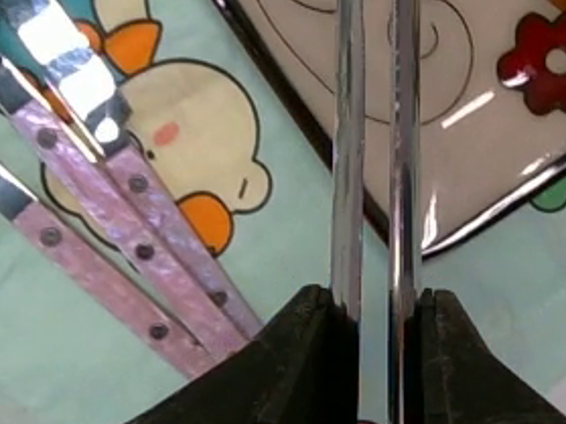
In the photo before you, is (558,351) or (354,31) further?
(558,351)

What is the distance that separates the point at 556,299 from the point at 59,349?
0.580 feet

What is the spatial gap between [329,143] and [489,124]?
5.6 cm

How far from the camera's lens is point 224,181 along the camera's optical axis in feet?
0.911

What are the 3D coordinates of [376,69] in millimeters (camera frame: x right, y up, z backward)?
(32, 47, -264)

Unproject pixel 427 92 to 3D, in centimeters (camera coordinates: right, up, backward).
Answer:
(4.9, 4.0, -26.6)

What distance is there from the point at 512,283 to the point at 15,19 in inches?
7.48

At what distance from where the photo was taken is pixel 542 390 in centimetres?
29.0

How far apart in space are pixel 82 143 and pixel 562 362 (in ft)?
0.615

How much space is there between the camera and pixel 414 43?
25.9 cm

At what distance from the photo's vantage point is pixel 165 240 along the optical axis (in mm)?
271

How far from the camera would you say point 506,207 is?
265mm

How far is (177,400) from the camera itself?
0.094 metres

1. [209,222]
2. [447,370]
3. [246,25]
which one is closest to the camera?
[447,370]

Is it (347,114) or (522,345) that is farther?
(522,345)

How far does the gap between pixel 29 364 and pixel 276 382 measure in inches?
8.05

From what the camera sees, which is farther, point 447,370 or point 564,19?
point 564,19

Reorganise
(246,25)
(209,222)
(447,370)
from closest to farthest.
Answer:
(447,370) → (246,25) → (209,222)

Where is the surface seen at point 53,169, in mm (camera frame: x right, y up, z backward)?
(-70, 13, -262)

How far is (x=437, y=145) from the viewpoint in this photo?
0.266 meters

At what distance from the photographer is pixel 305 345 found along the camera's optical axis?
0.370ft

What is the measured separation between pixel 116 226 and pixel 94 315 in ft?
0.118

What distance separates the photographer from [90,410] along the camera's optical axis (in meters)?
0.285
